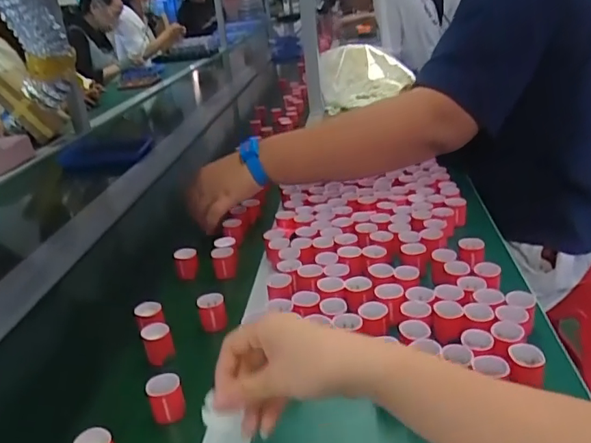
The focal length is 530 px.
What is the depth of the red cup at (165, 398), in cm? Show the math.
Endpoints: (160, 374), (172, 423)
Physical span ≈ 4.8 cm
Span in the image = √((172 - 160)² + (423 - 374)²) = 50 px
Distance = focal length · physical span / span in the image = 530 · 4.8 / 50 = 50.9 cm
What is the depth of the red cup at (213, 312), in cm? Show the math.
Endpoints: (208, 293), (216, 332)
Physical span ≈ 4.7 cm
Span in the image = √((216 - 208)² + (332 - 293)²) = 40 px
Distance = focal length · physical span / span in the image = 530 · 4.7 / 40 = 62.3 cm
